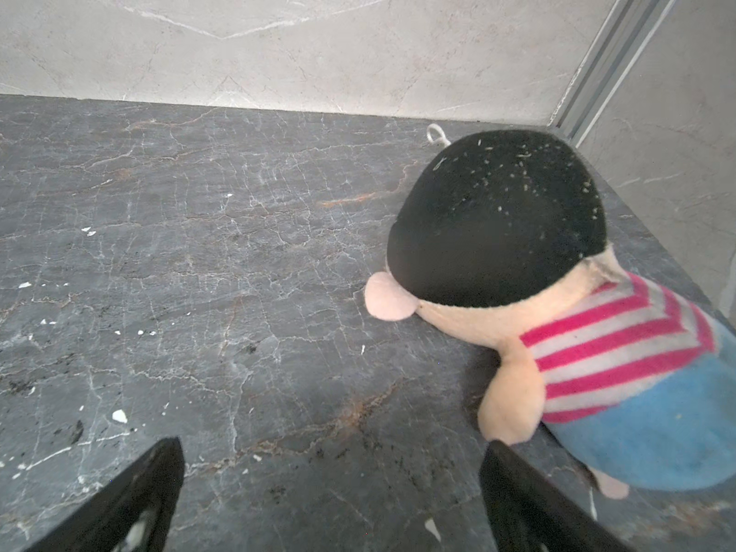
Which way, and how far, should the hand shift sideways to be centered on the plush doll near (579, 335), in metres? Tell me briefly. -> About 0.105 m right.
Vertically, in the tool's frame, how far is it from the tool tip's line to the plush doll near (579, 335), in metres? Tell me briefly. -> Looks like 0.007 m up.
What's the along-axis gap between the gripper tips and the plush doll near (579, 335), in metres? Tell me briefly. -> Looks like 0.043 m.
